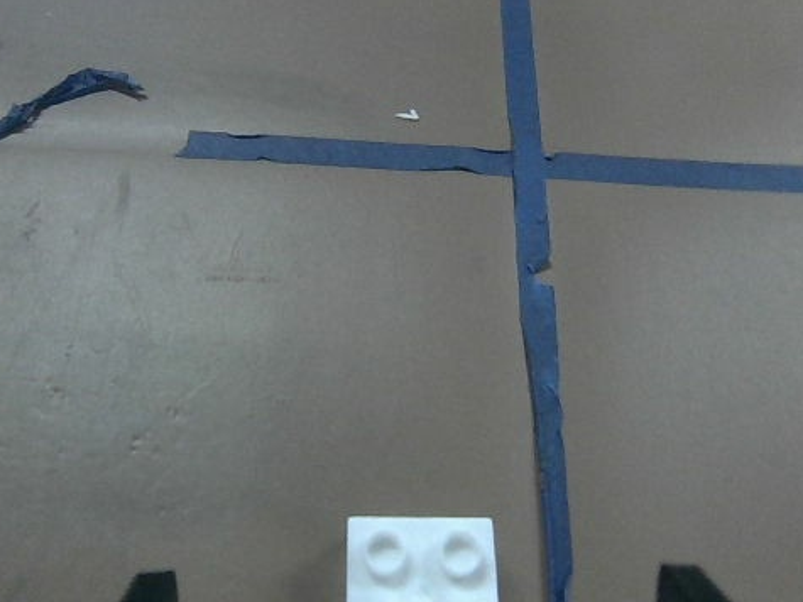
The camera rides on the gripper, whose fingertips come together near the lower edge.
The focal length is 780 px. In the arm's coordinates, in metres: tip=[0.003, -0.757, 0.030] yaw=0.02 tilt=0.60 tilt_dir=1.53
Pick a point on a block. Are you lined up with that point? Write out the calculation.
Block: pixel (425, 594)
Going straight down, the gripper lands at: (413, 595)
Error right in the picture ≈ 0.003 m
Error up in the picture ≈ 0.001 m
Picture right, in the arm's axes = (cos(yaw), sin(yaw)) = (cos(0.02), sin(0.02)) = (1.000, 0.020)
Picture up, in the arm's axes = (-sin(yaw), cos(yaw)) = (-0.020, 1.000)
Move = error right * picture right + error up * picture up = 0.003 * (1.000, 0.020) + 0.001 * (-0.020, 1.000) = (0.003, 0.001) m
New position = tip + move = (0.003, -0.757) + (0.003, 0.001) = (0.006, -0.756) m
Distance to move = sqrt(0.003^2 + 0.001^2) = 0.003 m
Lined up (within 0.02 m)? 0.003 < 0.02, so yes
